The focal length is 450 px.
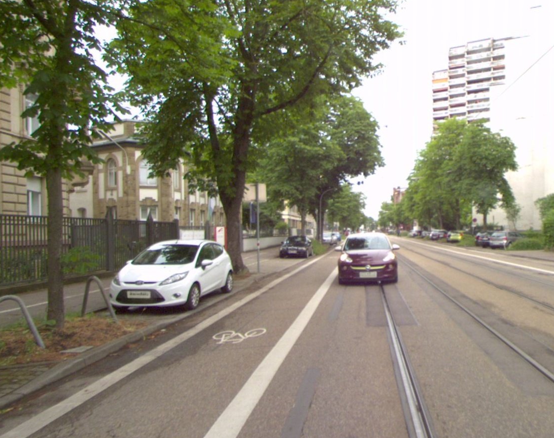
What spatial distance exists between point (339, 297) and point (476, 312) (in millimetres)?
3759

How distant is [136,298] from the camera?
9603mm

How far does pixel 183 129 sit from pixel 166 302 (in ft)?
22.5

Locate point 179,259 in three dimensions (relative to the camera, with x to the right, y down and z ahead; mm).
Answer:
(-2307, 1064, 12371)

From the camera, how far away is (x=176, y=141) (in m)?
16.8

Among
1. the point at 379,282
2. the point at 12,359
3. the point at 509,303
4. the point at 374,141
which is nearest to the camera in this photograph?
the point at 12,359

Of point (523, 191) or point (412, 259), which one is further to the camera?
point (523, 191)

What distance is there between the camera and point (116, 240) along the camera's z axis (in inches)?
681

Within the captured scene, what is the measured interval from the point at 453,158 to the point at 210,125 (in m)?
43.5

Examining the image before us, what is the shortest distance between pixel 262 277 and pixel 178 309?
7023 mm

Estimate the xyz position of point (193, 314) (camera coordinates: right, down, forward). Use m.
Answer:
(-1.62, 2.02, 10.06)

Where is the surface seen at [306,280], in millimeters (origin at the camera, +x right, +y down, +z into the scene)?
(1146, 2116, 15768)

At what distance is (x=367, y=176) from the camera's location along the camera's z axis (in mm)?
41412

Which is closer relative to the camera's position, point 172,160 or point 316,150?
point 172,160

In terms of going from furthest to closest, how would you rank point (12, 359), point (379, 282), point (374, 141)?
point (374, 141), point (379, 282), point (12, 359)

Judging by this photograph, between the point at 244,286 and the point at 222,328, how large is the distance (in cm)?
605

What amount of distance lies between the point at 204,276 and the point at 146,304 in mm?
1574

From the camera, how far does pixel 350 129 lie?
1550 inches

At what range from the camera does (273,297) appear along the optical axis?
39.7 feet

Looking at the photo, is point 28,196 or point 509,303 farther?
point 28,196

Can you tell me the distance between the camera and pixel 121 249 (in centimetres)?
1764

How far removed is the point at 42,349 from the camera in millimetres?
6897

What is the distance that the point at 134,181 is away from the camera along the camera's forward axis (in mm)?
35245
